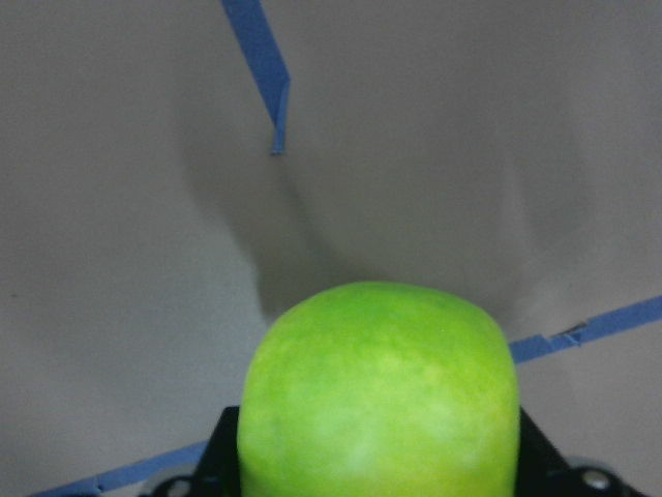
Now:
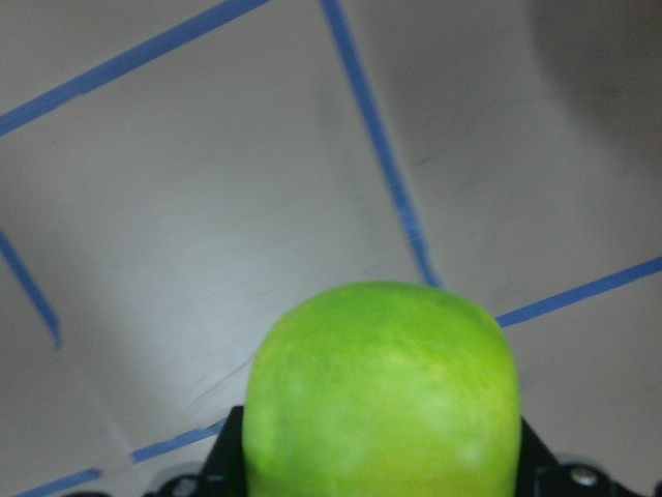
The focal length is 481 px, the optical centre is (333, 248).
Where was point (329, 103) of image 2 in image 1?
out of view
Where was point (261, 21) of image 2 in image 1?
out of view
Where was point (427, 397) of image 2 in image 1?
moved
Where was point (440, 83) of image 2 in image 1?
out of view
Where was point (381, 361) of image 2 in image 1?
moved
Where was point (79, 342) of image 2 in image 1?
[325, 139]
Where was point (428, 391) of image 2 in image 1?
moved
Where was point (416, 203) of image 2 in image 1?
out of view
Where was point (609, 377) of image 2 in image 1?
out of view
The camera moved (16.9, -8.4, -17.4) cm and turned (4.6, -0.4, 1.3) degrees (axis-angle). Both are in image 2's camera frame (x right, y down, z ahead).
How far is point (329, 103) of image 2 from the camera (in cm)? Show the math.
Match in image 1: out of view, so can't triangulate
Depth ≈ 27.3 cm
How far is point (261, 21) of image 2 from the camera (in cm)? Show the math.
Match in image 1: out of view, so can't triangulate
Depth ≈ 26.0 cm
